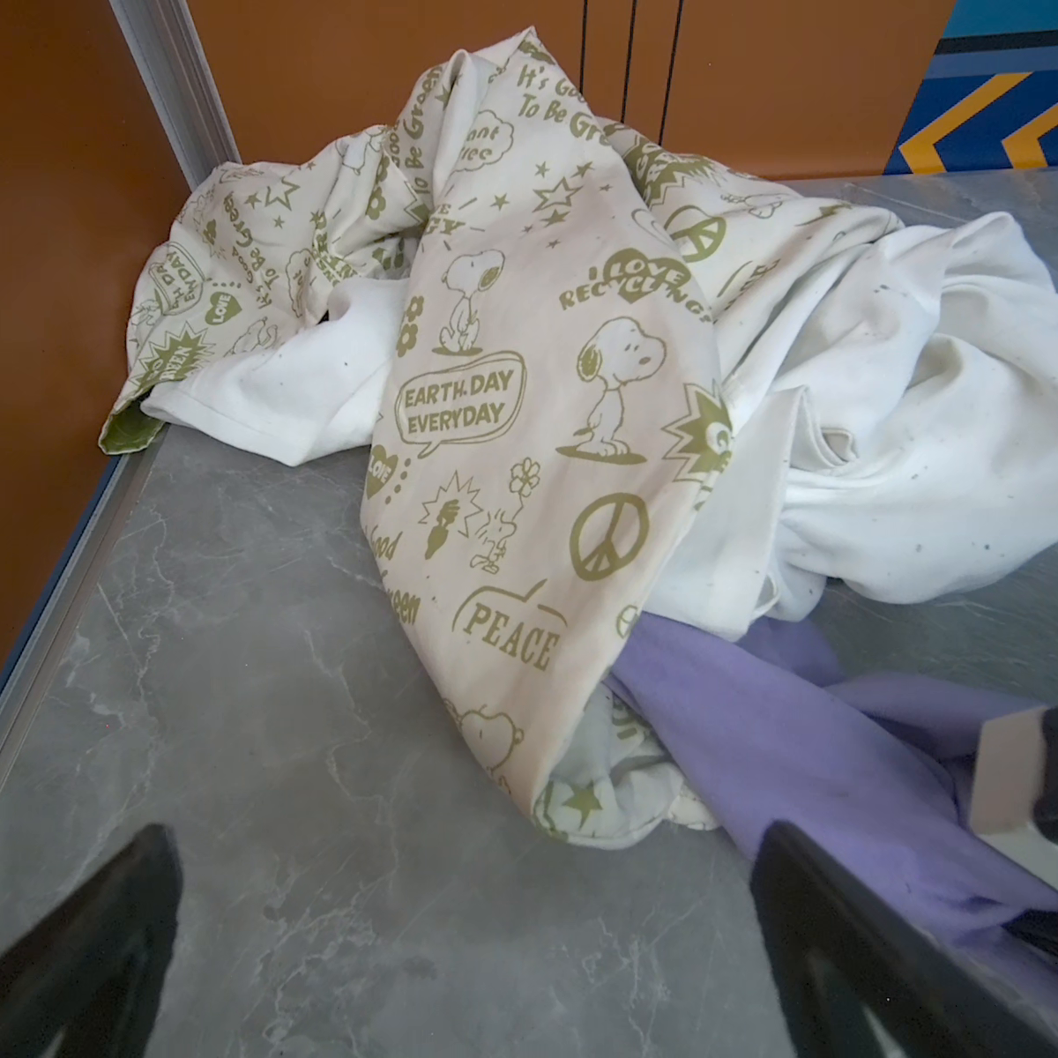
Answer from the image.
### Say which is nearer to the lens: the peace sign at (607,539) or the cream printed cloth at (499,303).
peace sign

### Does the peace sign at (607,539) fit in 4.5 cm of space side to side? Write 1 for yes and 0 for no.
1

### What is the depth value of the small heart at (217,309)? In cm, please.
44.5

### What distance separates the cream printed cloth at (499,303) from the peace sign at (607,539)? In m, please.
0.124

